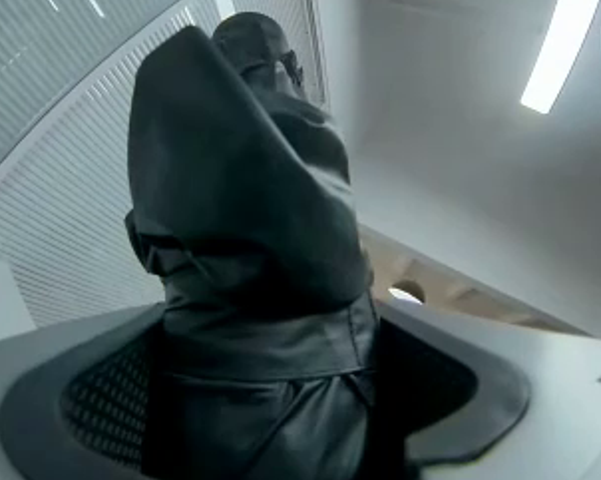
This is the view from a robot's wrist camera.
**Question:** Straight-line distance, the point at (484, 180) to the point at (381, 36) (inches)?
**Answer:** 65.8 in

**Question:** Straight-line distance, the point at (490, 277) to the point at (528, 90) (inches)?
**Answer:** 58.4 in

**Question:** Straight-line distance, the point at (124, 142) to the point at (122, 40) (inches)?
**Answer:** 12.9 in

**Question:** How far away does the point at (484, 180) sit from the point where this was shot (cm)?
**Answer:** 268.1 cm

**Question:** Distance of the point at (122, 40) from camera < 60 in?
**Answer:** Yes

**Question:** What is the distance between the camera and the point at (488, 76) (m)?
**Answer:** 2.101 m

